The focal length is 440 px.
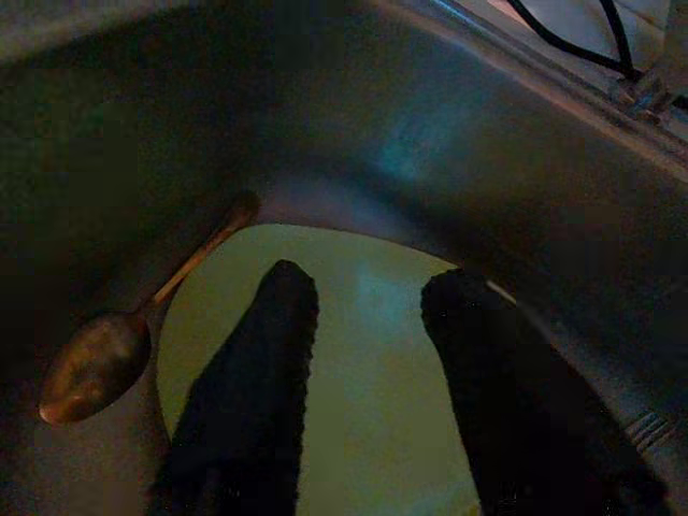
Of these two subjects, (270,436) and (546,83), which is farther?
(546,83)

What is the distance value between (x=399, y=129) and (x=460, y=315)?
236mm

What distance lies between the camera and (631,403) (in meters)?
0.329

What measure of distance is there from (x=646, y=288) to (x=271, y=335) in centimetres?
31.5

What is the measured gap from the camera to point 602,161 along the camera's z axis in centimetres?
27.0

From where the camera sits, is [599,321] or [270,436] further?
[599,321]

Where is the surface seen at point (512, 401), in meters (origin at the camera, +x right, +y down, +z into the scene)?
(0.025, 0.023, 0.064)

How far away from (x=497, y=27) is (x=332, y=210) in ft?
0.574

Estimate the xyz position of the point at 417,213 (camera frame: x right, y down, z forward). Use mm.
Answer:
(57, -28, 331)

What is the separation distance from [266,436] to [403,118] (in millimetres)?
268

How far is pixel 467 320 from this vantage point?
82 mm

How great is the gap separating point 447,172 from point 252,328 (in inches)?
10.28

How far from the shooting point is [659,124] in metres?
0.286

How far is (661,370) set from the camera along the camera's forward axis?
31.2 cm

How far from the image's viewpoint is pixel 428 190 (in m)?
0.320

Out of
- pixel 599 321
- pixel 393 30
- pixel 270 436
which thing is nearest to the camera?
pixel 270 436

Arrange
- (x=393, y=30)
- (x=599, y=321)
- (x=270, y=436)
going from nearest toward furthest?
(x=270, y=436)
(x=393, y=30)
(x=599, y=321)

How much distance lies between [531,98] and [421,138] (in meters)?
0.073

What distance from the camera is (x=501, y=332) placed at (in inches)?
2.85

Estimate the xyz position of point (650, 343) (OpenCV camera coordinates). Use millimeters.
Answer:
(224, 69, 309)

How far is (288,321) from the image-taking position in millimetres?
76

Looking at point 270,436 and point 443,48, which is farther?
point 443,48

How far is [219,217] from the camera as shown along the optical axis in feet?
0.967
